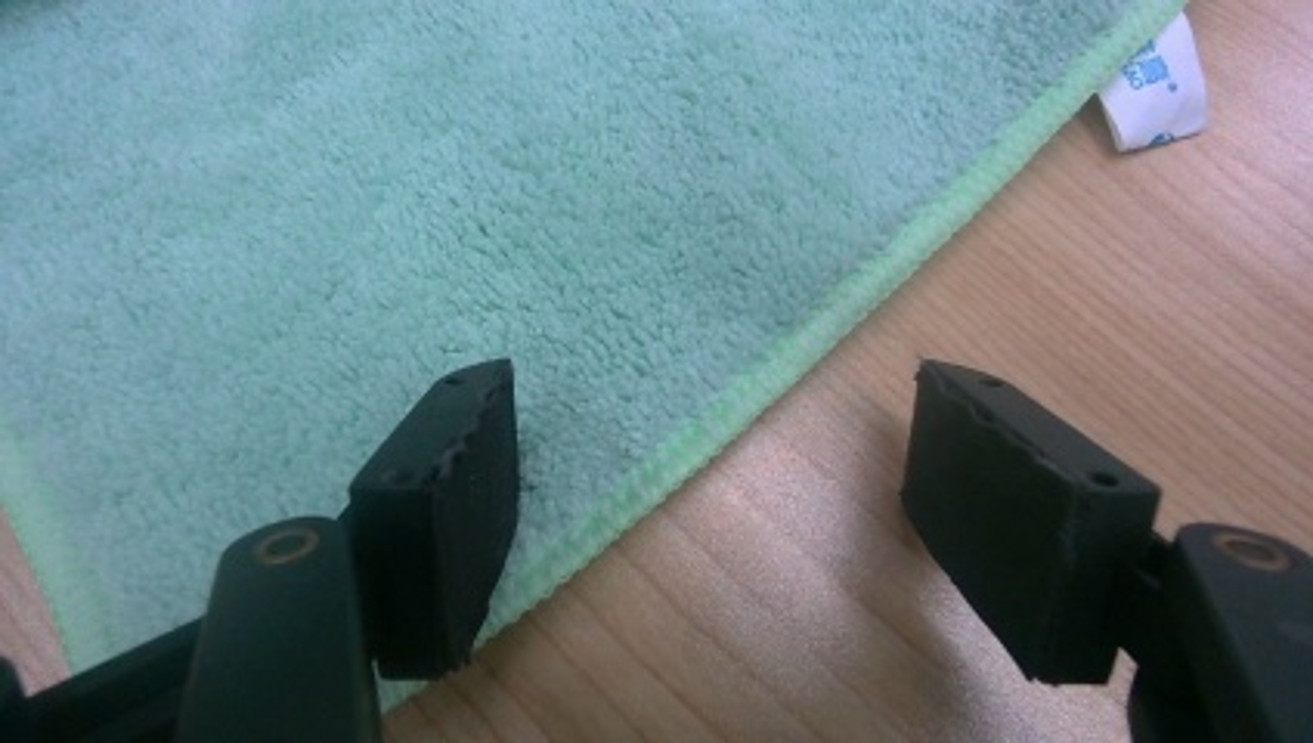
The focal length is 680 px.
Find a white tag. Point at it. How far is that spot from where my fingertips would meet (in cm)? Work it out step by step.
Where the fingertips would meet: pixel (708, 409), depth ≈ 11.2 cm
White tag: pixel (1156, 94), depth ≈ 13.9 cm
Ahead = object depth - fingertip depth = 13.9 - 11.2 = 2.7 cm
Right of the fingertips ≈ 9.6 cm
Down from the fingertips ≈ -6.4 cm
Total distance = √(ahead² + right² + down²) = √(2.7² + 9.6² + (-6.4)²) = 11.8 cm
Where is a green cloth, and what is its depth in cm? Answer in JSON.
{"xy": [345, 196], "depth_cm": 13.8}
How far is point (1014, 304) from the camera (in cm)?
12.6
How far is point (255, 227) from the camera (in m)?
0.137
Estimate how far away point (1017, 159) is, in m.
0.135
